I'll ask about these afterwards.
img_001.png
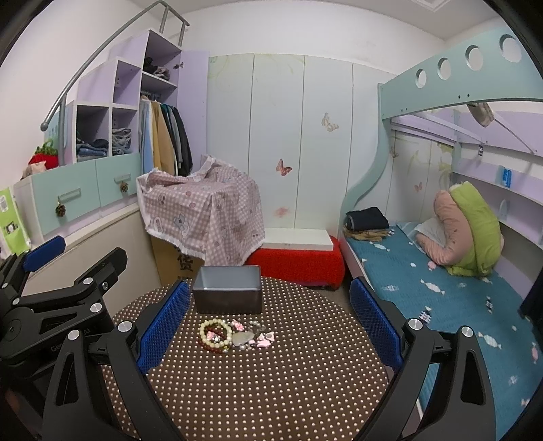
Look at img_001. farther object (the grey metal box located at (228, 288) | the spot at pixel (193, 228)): spot at pixel (193, 228)
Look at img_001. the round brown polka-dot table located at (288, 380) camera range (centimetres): 26.9
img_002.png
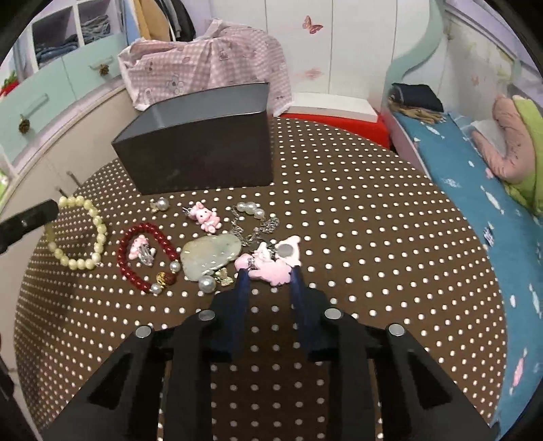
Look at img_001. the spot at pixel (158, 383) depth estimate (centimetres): 23.7
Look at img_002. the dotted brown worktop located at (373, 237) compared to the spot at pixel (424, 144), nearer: dotted brown worktop located at (373, 237)
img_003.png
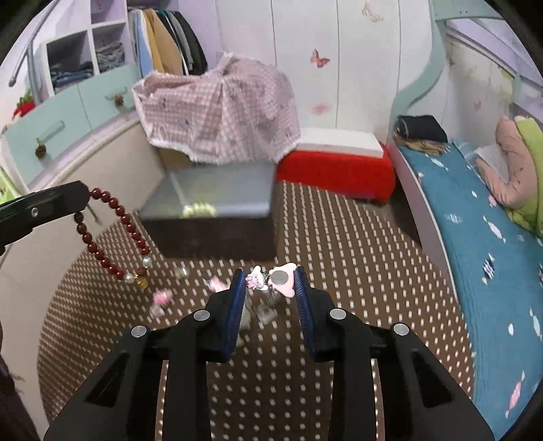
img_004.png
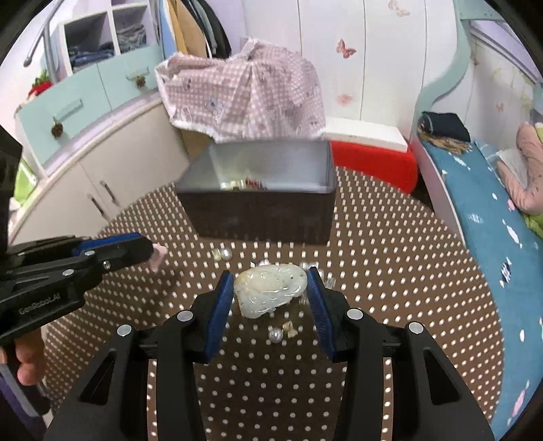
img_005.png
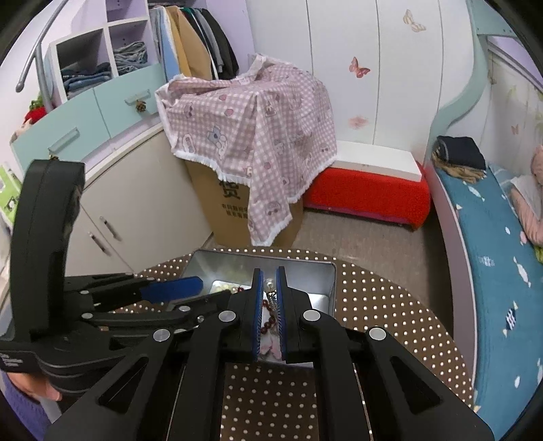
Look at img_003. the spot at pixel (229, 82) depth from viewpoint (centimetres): 61.2
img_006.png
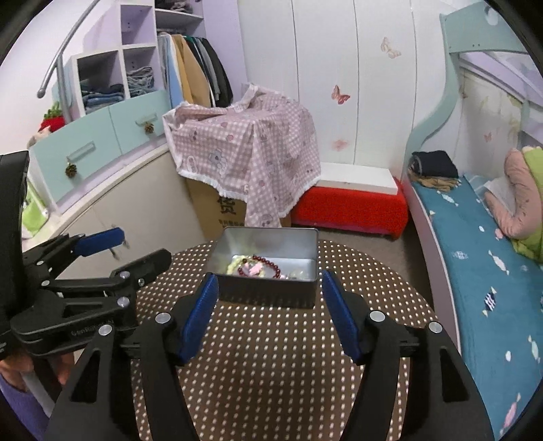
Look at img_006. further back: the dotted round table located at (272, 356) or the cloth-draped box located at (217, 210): cloth-draped box
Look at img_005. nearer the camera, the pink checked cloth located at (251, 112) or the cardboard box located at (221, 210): pink checked cloth
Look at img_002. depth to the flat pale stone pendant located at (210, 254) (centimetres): 13.4
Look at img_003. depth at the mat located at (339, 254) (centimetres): 21.5
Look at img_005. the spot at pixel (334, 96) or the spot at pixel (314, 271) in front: spot at pixel (314, 271)
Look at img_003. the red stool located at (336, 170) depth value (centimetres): 114.8
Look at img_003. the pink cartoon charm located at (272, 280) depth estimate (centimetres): 12.2
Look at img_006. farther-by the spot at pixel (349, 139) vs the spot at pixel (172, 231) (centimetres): 31.2
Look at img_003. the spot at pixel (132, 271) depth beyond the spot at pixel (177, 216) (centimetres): 4.1
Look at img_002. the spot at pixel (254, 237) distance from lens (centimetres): 14.7
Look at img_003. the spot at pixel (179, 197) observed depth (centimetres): 20.5
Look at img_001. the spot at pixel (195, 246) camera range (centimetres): 96.3
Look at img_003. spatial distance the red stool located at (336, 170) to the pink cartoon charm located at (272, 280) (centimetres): 115.8
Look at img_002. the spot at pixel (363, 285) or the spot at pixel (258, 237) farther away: spot at pixel (258, 237)
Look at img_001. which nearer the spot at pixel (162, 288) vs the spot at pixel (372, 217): spot at pixel (162, 288)
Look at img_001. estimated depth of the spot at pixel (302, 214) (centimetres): 172.1
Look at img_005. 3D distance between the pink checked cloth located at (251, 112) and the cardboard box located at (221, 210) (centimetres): 55.7
